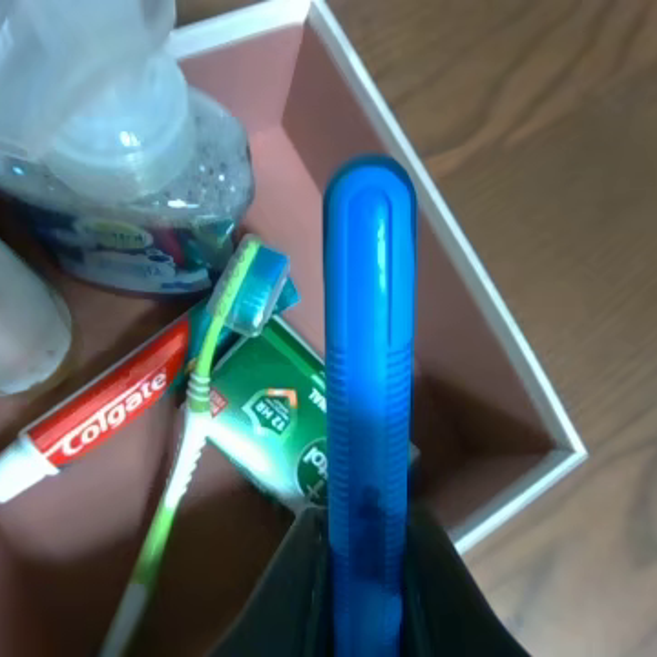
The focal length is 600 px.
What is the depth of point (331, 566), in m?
0.079
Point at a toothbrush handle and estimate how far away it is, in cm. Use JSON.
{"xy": [371, 208], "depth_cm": 6.4}
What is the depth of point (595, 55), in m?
0.358
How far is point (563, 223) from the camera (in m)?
0.327
